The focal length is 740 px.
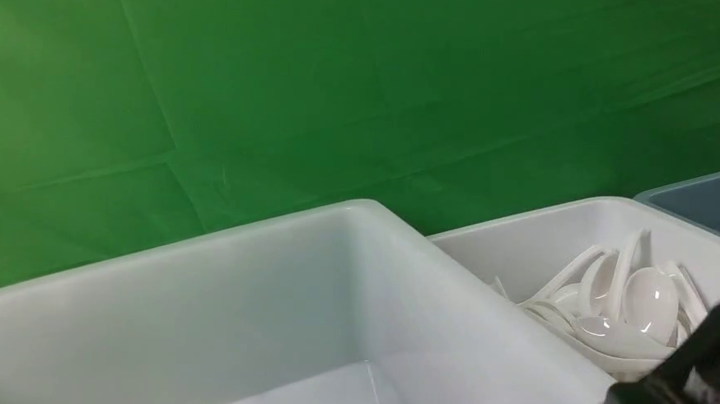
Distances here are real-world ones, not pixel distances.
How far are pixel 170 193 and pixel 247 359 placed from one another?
16.1 cm

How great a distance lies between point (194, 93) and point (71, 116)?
0.324 ft

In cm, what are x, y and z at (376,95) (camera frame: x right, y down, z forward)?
(1.4, -9.4, 66.5)

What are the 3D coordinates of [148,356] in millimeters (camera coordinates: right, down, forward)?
(-180, 132, 636)

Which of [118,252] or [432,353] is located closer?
[432,353]

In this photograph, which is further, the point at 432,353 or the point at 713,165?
the point at 713,165

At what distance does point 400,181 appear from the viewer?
2.270 ft

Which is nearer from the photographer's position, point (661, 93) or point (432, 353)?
point (432, 353)

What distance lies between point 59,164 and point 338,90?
239 mm

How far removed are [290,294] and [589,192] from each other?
314mm

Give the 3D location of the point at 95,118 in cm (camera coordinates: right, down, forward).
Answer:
(-21.5, -6.8, 62.5)

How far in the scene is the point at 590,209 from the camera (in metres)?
0.71

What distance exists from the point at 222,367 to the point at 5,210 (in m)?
0.22

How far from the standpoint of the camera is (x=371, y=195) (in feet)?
2.26

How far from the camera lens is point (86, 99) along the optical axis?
62.0 centimetres

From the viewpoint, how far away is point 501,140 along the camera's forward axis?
0.70 metres

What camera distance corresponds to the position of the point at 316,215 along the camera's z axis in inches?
25.58

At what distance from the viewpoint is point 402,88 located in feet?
2.19

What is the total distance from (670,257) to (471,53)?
248 mm

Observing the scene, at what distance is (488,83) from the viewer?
26.87 inches

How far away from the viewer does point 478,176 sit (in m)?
0.71
